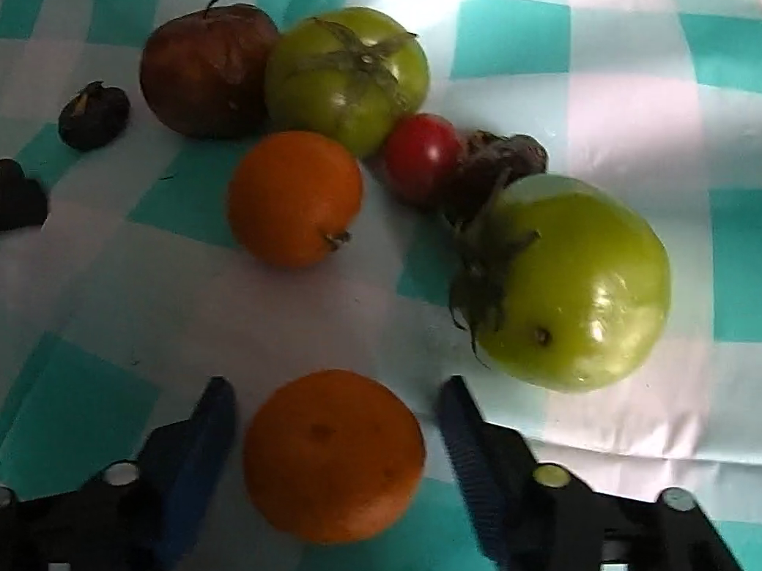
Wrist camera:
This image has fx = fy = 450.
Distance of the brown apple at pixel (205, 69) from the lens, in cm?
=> 15.6
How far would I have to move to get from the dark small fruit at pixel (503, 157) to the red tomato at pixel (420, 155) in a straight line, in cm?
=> 3.0
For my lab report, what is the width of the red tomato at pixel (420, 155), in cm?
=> 2.4
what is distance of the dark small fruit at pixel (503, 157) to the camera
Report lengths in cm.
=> 13.1
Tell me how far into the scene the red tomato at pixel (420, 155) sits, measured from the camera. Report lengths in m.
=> 0.148
